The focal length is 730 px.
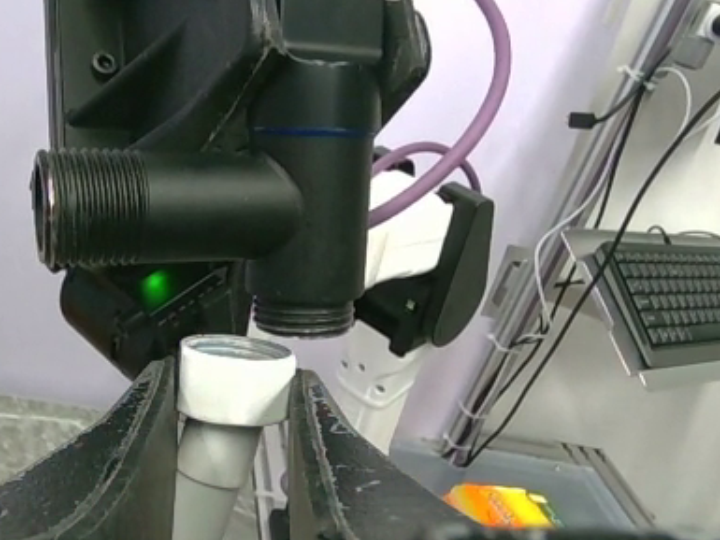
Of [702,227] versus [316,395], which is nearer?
[316,395]

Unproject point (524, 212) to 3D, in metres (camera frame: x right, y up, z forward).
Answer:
(0.207, 0.073, 0.971)

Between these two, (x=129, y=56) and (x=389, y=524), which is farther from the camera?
(x=129, y=56)

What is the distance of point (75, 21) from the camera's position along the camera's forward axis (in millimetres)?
183

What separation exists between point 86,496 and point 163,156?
0.213ft

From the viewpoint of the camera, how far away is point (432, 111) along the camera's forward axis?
88.3 centimetres

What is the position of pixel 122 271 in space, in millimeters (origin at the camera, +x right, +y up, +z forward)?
(-98, -1, 294)

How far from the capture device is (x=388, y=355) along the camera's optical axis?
0.548 metres

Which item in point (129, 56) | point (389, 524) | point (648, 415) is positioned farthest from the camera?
point (648, 415)

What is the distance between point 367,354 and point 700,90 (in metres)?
0.571

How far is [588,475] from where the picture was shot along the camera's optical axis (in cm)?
112.5

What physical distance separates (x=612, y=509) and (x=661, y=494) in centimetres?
31.8

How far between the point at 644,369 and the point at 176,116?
2.377 ft

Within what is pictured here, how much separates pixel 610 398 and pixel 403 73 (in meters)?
1.163

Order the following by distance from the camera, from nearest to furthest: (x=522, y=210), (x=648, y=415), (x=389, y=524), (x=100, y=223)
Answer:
(x=389, y=524), (x=100, y=223), (x=522, y=210), (x=648, y=415)

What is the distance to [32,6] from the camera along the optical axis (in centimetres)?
70.9

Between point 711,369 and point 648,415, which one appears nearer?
point 711,369

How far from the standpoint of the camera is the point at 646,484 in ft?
4.308

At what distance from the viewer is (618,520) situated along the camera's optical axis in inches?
41.19

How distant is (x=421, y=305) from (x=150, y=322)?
250 mm

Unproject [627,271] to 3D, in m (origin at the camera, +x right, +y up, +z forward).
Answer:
(0.291, -0.003, 0.844)

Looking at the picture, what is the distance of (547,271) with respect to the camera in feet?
3.086

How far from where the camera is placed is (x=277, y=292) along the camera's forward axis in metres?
0.138
